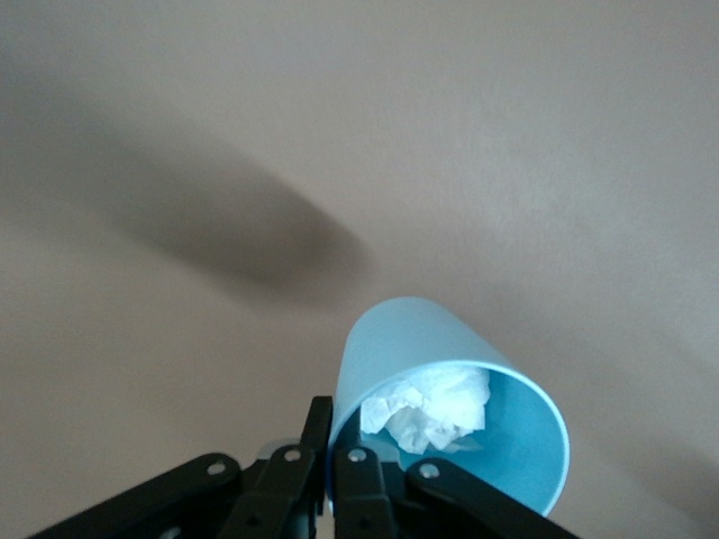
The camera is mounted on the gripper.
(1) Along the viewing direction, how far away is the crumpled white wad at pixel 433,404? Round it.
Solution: The crumpled white wad at pixel 433,404 is at a depth of 17 cm.
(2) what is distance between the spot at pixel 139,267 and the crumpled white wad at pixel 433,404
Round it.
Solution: The spot at pixel 139,267 and the crumpled white wad at pixel 433,404 are 19 cm apart.
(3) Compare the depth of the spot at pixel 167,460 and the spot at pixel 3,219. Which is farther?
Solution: Of the spot at pixel 167,460 and the spot at pixel 3,219, the more remote from the camera is the spot at pixel 167,460.
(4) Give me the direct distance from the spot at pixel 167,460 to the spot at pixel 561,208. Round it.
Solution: Straight-line distance, the spot at pixel 167,460 to the spot at pixel 561,208: 32 cm.
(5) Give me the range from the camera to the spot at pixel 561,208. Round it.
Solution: In this image, the depth of the spot at pixel 561,208 is roughly 27 cm.
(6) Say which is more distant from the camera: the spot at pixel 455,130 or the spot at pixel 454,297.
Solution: Depth comparison of the spot at pixel 455,130 and the spot at pixel 454,297: the farther is the spot at pixel 454,297.
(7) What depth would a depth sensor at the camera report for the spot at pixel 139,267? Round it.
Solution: The camera sees the spot at pixel 139,267 at a depth of 25 cm.
